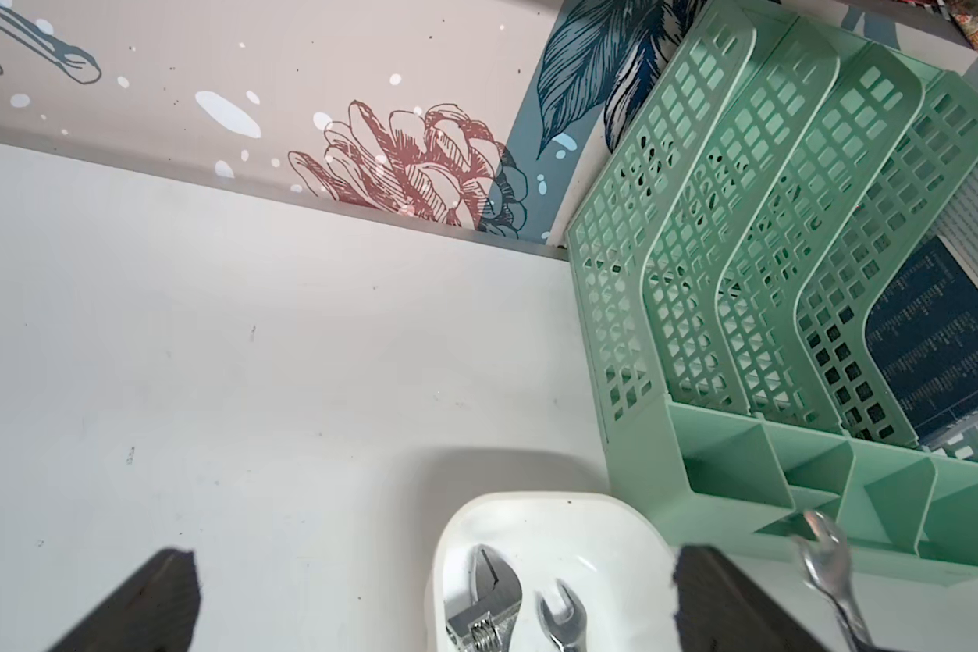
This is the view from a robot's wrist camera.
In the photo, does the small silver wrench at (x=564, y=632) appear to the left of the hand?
no

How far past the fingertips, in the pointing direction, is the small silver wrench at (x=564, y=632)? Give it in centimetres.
14.8 cm

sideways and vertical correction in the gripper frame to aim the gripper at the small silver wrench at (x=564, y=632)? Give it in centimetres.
right 8.4 cm / down 27.3 cm

